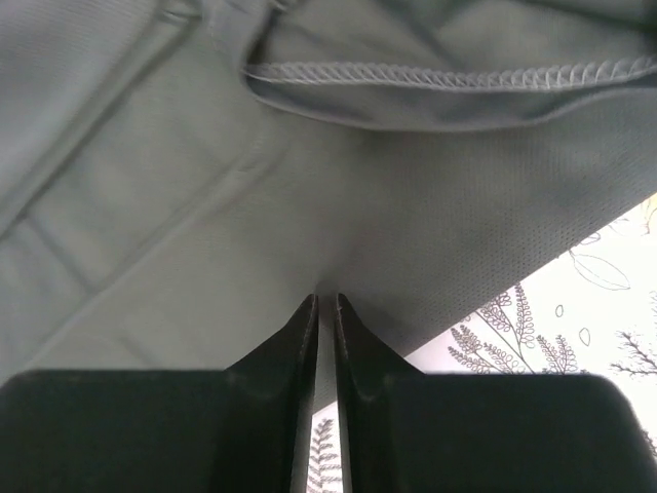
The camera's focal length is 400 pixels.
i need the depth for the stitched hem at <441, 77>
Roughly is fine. Approximately 12 centimeters
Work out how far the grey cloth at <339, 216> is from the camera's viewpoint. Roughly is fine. Approximately 14 centimeters
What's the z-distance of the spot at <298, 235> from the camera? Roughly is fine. Approximately 15 centimeters
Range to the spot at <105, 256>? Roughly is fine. Approximately 16 centimeters
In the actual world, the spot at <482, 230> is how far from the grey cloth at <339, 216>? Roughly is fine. Approximately 5 centimeters
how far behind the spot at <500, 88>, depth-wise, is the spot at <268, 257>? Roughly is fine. Approximately 3 centimeters
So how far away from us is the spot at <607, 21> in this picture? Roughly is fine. Approximately 11 centimeters
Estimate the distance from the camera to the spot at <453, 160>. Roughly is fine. Approximately 13 centimeters
